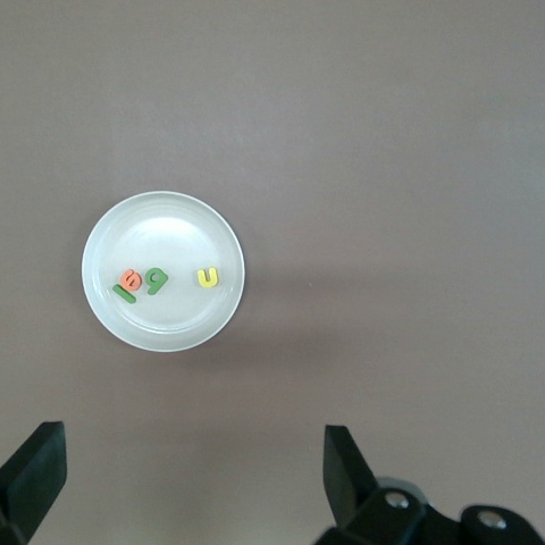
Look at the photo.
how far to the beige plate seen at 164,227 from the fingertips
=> Approximately 404 mm.
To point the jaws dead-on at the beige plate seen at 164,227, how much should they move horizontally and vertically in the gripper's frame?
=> Left: 64 mm, up: 73 mm.
